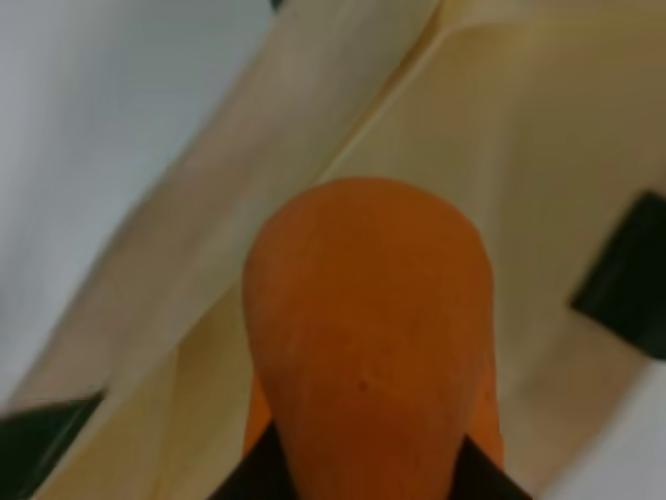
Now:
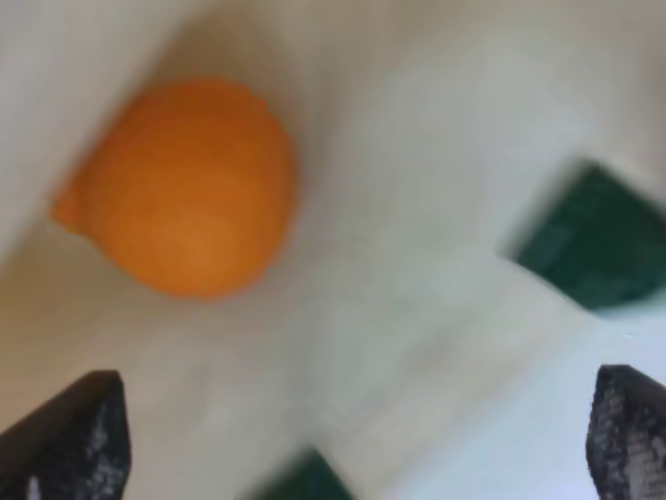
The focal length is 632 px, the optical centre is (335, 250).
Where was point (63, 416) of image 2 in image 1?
on the gripper
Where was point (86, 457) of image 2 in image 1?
on the gripper
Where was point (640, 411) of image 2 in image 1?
on the gripper
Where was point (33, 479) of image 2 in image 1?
on the gripper
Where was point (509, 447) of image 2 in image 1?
out of view
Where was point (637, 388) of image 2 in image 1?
on the gripper
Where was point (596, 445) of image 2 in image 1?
on the gripper
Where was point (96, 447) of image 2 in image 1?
on the gripper
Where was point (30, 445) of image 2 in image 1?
on the gripper
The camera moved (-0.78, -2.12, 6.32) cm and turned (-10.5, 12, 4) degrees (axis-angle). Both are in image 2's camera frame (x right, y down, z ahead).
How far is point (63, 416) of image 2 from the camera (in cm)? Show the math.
Same point in image 1: it moves with the camera, so can't triangulate
Depth ≈ 9.9 cm
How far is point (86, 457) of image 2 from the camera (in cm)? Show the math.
Same point in image 1: it moves with the camera, so can't triangulate
Depth ≈ 10.5 cm
